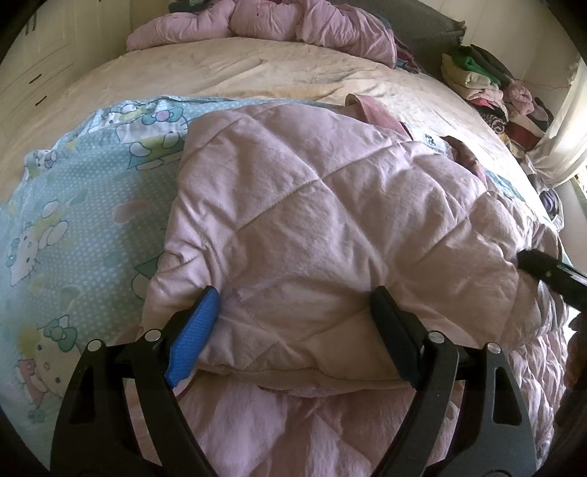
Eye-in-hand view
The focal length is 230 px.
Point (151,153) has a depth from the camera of 18.9 cm.
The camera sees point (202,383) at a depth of 9.1 cm.
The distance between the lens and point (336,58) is 62.5 cm.
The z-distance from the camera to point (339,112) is 21.9 cm.
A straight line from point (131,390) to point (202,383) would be 4.4 cm long.
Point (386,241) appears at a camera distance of 11.5 cm.
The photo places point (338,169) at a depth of 12.6 cm.
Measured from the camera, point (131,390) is 7.6 cm away.
